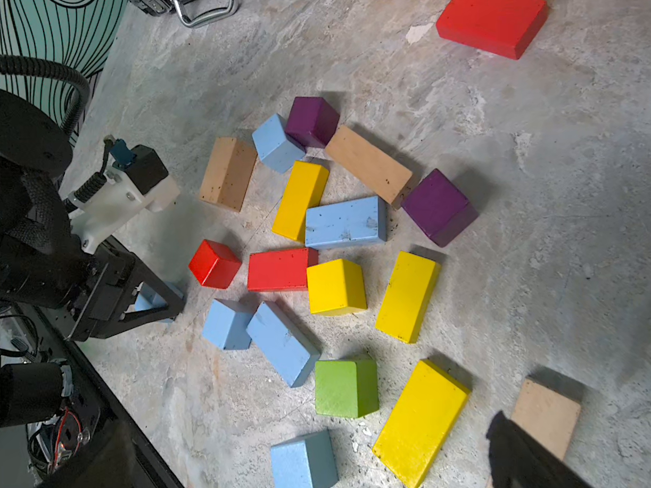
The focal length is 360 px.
how far to the purple cube near x=439, y=208 from the fingertips
Roughly is fine. Reply in plain English.
The gap between the jaw tips and the purple cube near x=439, y=208 is about 6 in.
Which side would I find the green cube near x=343, y=379 on relative to my fingers, left or right? Reply in plain English.
For alignment with the green cube near x=343, y=379, the direction of travel is right.
Give the distance from the end effector fingertips to the yellow bar near x=308, y=179. Roughly is fine. Reply in plain English.
The separation between the fingertips and the yellow bar near x=308, y=179 measures 8 in.
Along the gripper's axis, how far is the green cube near x=343, y=379 ahead of the jaws? Roughly is fine. Reply in plain English.
Looking down the gripper's axis, the fingertips are behind the green cube near x=343, y=379 by 4 in.
